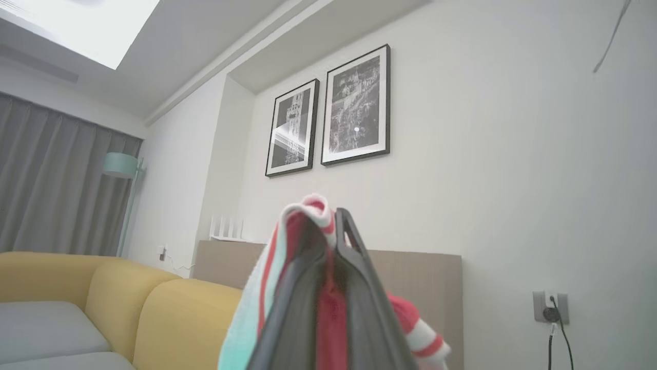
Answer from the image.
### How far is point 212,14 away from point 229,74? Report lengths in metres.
~0.386 metres

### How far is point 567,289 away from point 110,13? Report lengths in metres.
~2.931 metres

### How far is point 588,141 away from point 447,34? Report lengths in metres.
~0.737 metres

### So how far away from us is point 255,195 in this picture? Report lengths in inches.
~69.1 inches

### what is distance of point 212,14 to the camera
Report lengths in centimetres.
~161.3 centimetres

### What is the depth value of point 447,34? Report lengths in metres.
~1.128 metres

